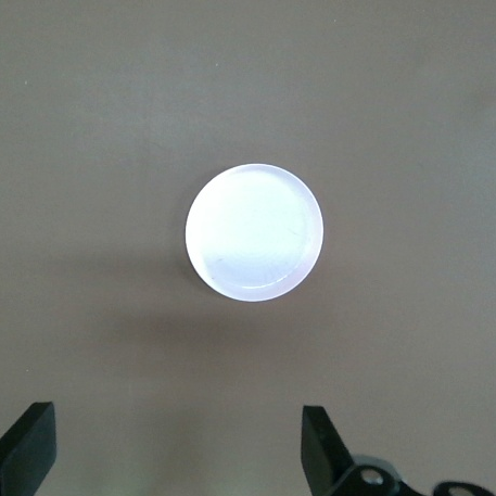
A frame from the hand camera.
Input: Edge to edge, how wide is the small white round plate? No need to be exact.
Output: roughly 185 millimeters
Input: So how far away from us is the small white round plate in this picture? No need to be exact.
Output: roughly 574 millimeters
